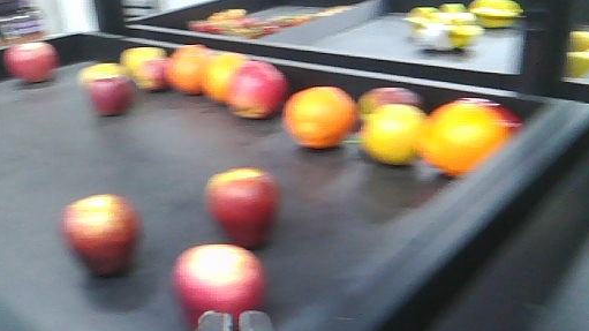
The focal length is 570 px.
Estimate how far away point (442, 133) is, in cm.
72.9
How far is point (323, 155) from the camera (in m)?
0.855
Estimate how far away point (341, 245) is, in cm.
62.9
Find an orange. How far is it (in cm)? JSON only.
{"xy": [319, 114], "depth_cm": 83.1}
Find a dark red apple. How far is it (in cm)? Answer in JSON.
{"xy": [242, 196], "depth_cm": 59.5}
